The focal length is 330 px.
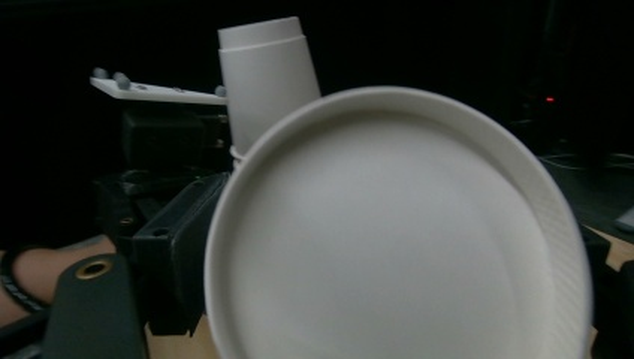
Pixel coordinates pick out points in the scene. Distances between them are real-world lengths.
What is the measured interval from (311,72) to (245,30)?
5.5 centimetres

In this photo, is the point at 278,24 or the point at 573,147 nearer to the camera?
the point at 278,24

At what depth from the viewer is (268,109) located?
0.23m

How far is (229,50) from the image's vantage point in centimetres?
23.0

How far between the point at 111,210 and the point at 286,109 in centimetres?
12.7

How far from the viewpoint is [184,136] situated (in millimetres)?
199

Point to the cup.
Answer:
[396,240]

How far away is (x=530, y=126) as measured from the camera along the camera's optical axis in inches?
68.28

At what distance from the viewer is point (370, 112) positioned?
8.7 cm

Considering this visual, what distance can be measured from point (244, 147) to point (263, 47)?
0.247ft

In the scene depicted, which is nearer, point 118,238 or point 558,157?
point 118,238

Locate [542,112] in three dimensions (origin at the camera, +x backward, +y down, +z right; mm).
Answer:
(-1773, -364, 1240)

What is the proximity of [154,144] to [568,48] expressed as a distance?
85.15 inches

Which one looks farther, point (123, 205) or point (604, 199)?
point (604, 199)

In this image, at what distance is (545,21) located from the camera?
5.612 ft

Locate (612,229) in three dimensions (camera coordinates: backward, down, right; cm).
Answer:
(-131.8, 20.6, 120.8)

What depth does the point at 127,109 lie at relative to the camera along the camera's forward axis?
18.2cm

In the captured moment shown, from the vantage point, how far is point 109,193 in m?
0.18
